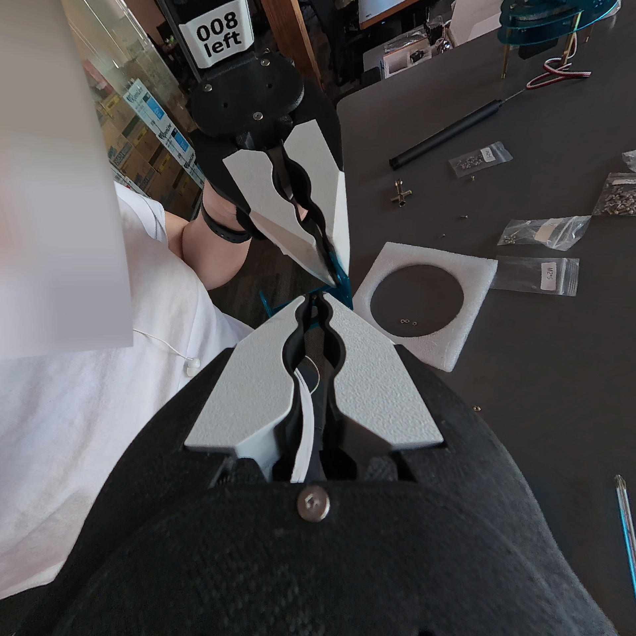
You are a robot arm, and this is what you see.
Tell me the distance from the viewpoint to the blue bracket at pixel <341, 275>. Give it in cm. About 14.2 cm
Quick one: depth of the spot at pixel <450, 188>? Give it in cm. About 33.4 cm
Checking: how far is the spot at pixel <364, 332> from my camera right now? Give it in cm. About 10.2 cm
